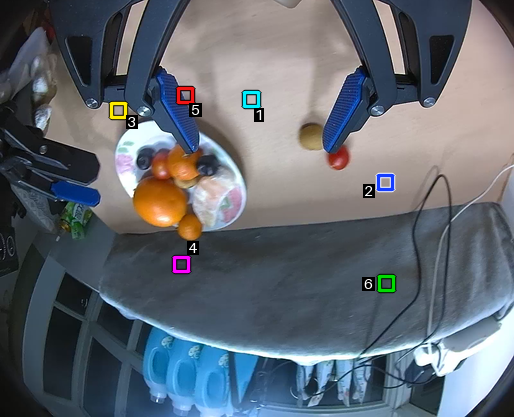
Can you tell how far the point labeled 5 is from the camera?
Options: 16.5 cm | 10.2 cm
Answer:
16.5 cm
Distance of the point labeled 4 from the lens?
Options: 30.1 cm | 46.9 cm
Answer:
30.1 cm
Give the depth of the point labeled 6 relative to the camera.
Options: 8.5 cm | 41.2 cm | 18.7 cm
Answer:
18.7 cm
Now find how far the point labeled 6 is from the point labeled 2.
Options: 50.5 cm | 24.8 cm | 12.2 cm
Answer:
12.2 cm
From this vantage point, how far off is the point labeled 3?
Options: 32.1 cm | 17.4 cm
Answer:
17.4 cm
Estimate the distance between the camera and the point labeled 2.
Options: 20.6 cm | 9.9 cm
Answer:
20.6 cm
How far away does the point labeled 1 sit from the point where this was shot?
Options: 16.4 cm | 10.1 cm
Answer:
16.4 cm
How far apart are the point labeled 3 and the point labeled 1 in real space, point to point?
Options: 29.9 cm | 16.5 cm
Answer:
16.5 cm
